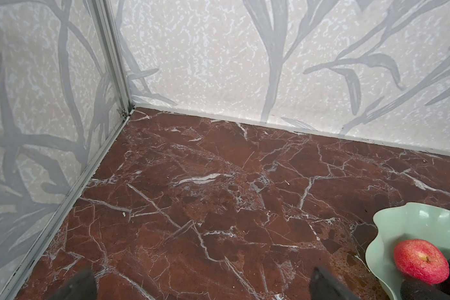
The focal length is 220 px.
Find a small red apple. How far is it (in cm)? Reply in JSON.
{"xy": [422, 263], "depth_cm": 30.3}
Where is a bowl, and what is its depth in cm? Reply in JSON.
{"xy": [411, 221], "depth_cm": 34.8}
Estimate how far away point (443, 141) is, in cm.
53.2
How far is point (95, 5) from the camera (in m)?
0.45
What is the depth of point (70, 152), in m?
0.47
